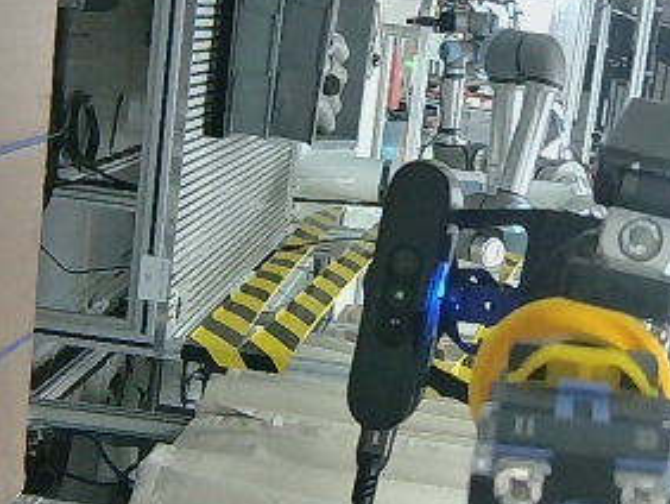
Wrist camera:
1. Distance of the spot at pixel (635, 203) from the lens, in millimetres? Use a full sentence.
The z-distance from the camera to the spot at pixel (635, 203) is 268 millimetres.
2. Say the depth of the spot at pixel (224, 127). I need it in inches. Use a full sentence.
Measured from the camera, the spot at pixel (224, 127) is 85.8 inches away.
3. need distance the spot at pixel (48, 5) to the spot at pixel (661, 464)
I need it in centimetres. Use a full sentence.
The spot at pixel (661, 464) lies at a distance from the spot at pixel (48, 5) of about 117.9 centimetres.
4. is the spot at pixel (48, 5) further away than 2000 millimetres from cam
No.
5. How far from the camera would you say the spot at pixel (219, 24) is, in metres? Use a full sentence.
The distance between the lens and the spot at pixel (219, 24) is 2.098 metres.
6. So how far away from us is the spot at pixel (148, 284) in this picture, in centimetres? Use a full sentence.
The spot at pixel (148, 284) is at a depth of 202.0 centimetres.
